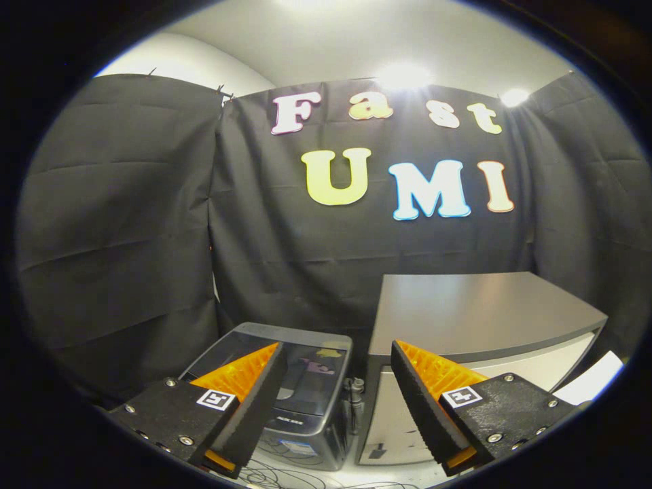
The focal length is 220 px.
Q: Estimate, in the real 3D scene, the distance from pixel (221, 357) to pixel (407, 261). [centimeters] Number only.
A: 85.2
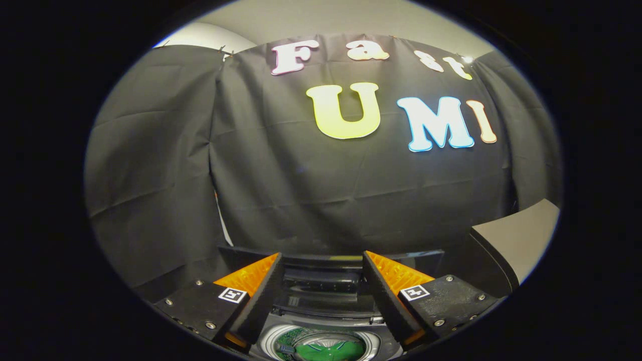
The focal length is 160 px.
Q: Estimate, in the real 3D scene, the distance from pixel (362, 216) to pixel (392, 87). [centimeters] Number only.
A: 71.8
